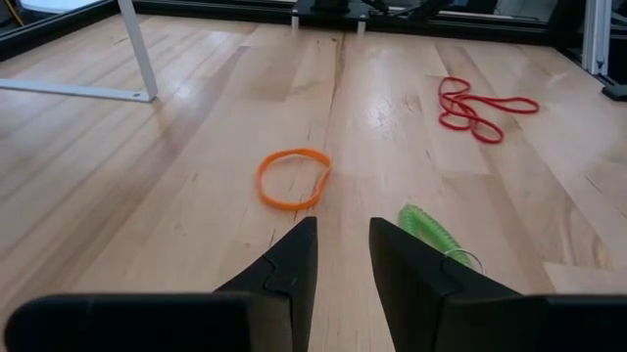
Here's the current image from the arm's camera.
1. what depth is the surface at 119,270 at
approximately 169 millimetres
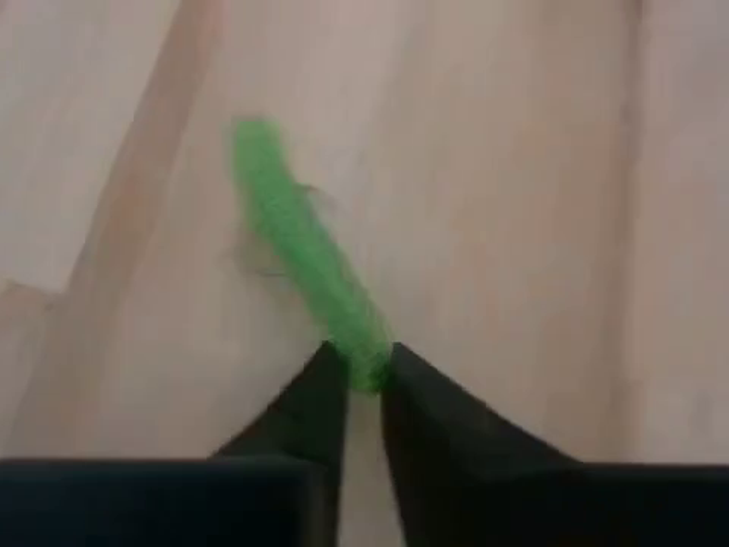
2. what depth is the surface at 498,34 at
approximately 148 millimetres
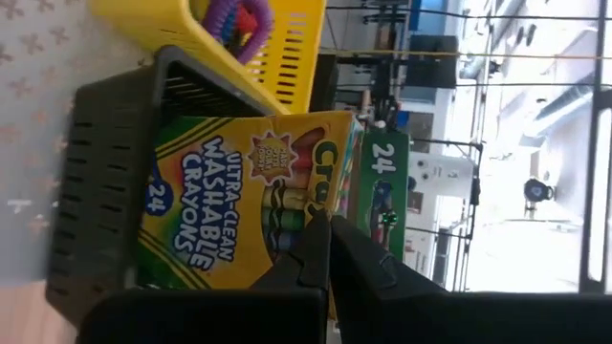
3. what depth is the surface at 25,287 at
approximately 117 millimetres
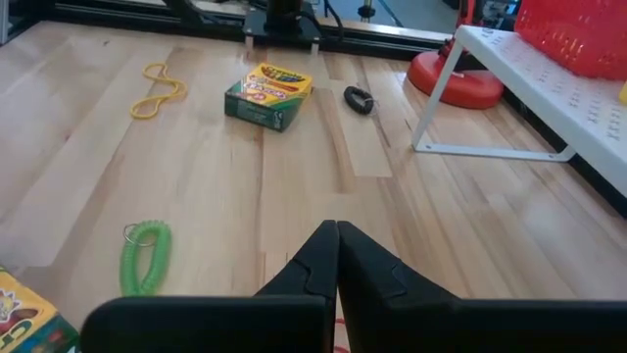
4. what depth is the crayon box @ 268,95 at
approximately 358 millimetres
